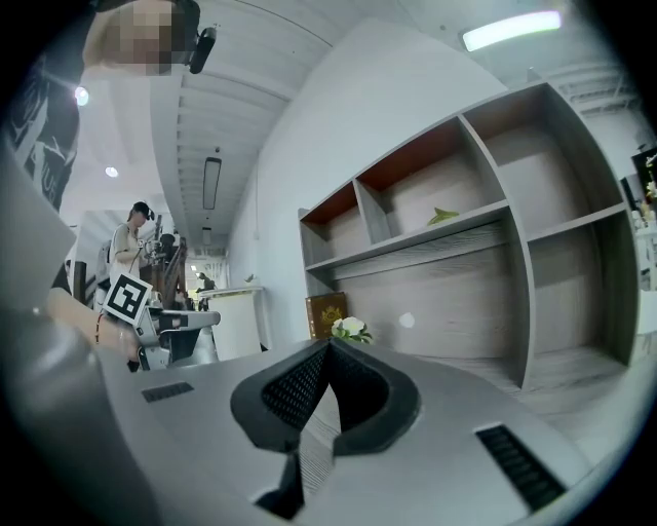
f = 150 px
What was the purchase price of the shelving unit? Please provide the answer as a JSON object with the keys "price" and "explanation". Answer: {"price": null, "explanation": "The purchase price of the shelving unit cannot be determined from the photo."}
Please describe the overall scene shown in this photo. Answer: The photo is a wide-angle view of a bright indoor space with white walls, seen from behind a grey gripper with dark, perforated fingers. A mostly empty wooden shelving unit stands on the right, holding a few small items. On the left, a person in a cap stands in the background near some equipment, and part of another person is visible close to the camera.
In terms of depth, which comes first from the camera: the spot at pixel (302, 313) or the spot at pixel (431, 155)? Answer: The spot at pixel (431, 155)
Figure out the depth difference between the spot at pixel (346, 144) and the closer flowers seen at (349, 329)
(in cm) Answer: Roughly 20 centimeters
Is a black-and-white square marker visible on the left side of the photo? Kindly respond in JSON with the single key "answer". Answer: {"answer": "yes"}
